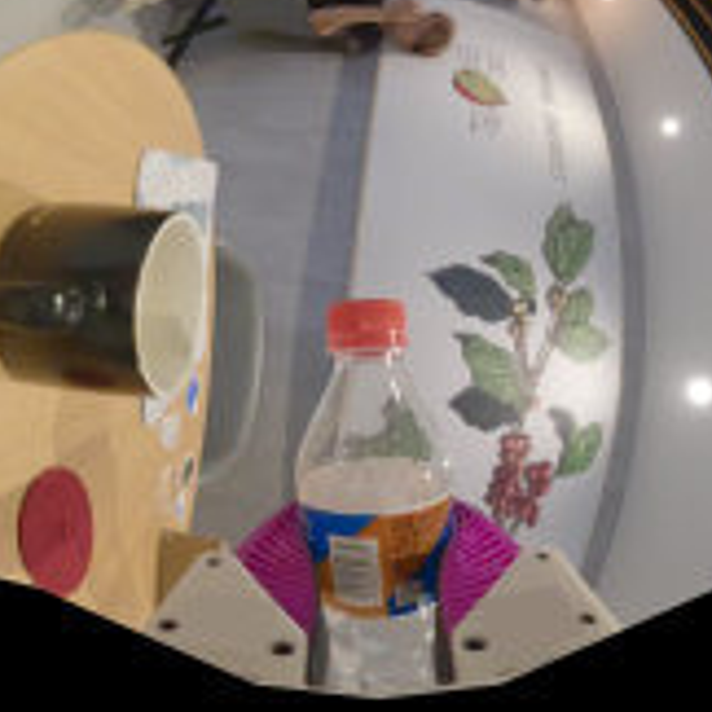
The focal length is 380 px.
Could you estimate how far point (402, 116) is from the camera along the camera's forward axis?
1.33m

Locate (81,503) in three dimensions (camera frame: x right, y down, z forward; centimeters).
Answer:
(-21.3, 11.3, 22.0)

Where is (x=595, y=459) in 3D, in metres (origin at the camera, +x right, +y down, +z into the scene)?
(1.025, 0.453, 1.382)

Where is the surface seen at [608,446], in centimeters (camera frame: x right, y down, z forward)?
(110.4, 40.4, 139.3)

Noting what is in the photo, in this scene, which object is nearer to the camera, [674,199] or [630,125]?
[674,199]

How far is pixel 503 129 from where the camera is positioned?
4.513 ft

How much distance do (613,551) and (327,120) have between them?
7.823ft

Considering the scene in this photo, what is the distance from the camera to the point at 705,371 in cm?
106.6

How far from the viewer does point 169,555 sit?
1.148 ft

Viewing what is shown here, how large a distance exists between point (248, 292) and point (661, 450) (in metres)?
1.80

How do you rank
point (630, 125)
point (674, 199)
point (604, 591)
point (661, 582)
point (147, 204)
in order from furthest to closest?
1. point (630, 125)
2. point (604, 591)
3. point (674, 199)
4. point (661, 582)
5. point (147, 204)

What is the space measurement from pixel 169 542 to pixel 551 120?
6.748 feet

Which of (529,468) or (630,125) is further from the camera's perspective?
(630,125)

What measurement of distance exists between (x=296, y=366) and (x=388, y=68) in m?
1.34

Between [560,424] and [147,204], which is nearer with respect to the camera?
[147,204]

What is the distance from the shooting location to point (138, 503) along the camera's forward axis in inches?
13.00

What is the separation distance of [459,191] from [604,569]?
1.91 meters

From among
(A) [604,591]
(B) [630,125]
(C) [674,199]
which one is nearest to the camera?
(C) [674,199]

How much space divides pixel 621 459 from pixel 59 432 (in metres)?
1.91

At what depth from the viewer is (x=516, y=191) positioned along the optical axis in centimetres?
136.7

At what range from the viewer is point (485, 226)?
1.34 metres

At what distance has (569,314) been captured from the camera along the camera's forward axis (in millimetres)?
1376

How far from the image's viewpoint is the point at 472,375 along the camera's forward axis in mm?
1322
